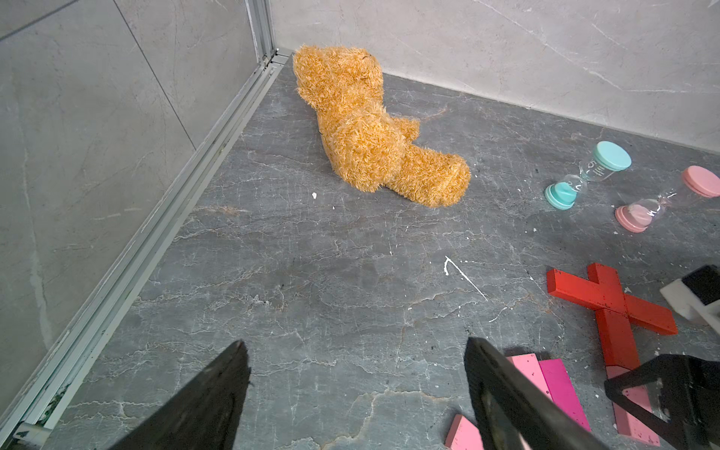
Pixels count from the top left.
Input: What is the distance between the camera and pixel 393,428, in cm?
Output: about 24 cm
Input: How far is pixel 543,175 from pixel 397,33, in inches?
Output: about 14 in
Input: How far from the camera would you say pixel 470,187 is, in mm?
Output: about 396 mm
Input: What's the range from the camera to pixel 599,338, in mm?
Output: about 302 mm
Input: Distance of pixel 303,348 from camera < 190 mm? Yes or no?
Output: no
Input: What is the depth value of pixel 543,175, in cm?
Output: about 43 cm
